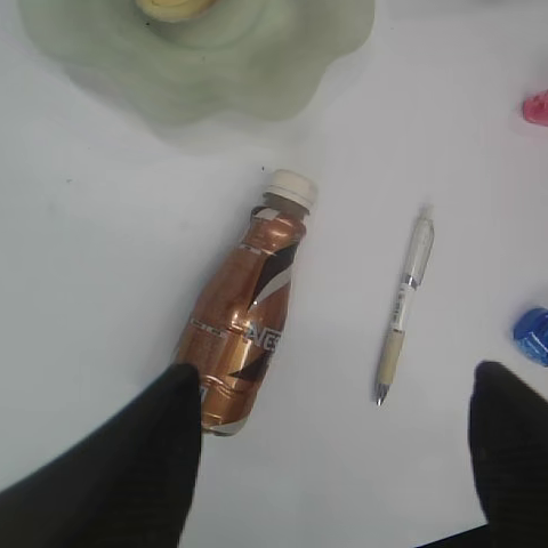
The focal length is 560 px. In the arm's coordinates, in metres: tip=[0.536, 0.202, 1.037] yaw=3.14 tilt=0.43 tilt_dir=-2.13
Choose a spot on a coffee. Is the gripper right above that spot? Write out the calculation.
Coffee: at (247, 325)
Where the gripper would land: (244, 307)
Error right in the picture ≈ 0.002 m
Error up in the picture ≈ -0.011 m
Picture right, in the arm's axes = (cos(yaw), sin(yaw)) = (cos(3.14), sin(3.14)) = (-1.000, 0.002)
Picture up, in the arm's axes = (-sin(yaw), cos(yaw)) = (-0.002, -1.000)
Move = error right × picture right + error up × picture up = 0.002 × (-1.000, 0.002) + (-0.011) × (-0.002, -1.000) = (-0.002, 0.011) m
Goal = tip + move = (0.536, 0.202) + (-0.002, 0.011) = (0.534, 0.213) m
Length of the move = √((-0.002)² + 0.011²) = 0.011 m
Lined up (within 0.02 m)? 0.011 < 0.02, so yes
